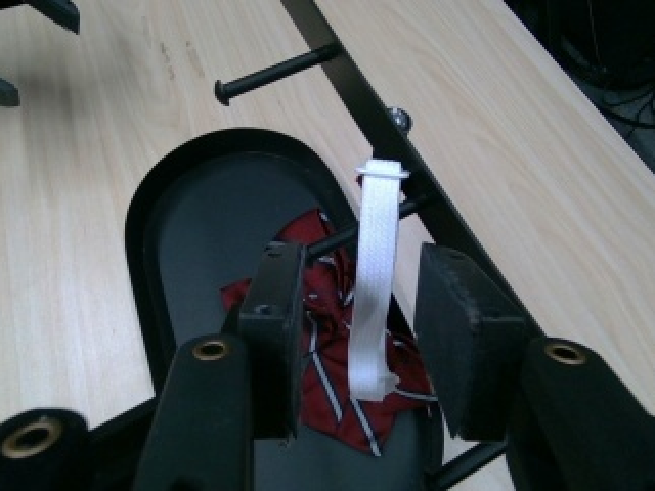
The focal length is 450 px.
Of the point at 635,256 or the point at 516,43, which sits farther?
the point at 516,43

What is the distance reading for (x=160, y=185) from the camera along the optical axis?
1.108ft

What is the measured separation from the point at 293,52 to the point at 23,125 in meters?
0.25

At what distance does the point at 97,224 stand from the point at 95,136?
0.291 ft

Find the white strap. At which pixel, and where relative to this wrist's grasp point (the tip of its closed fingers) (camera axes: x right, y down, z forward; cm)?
(373, 277), offset (0.7, 0.3, 1.5)

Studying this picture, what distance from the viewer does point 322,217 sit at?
9.31 inches

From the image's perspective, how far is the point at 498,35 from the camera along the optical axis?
43.5 cm

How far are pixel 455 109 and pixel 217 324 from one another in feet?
0.89

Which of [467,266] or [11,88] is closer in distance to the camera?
[467,266]

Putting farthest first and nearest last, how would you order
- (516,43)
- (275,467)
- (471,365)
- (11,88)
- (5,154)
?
(516,43) > (5,154) > (11,88) > (275,467) > (471,365)

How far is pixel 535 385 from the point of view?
0.203ft

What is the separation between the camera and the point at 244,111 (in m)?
0.39

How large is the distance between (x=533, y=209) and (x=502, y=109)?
0.10 meters

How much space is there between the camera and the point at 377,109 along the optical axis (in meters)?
0.14

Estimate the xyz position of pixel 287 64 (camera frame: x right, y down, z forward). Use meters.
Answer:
(-0.014, -0.063, 0.153)

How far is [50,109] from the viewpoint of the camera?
386 mm

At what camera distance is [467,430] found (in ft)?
0.25

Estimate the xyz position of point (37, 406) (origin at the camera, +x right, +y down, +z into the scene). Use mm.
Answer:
(-186, 103, 279)
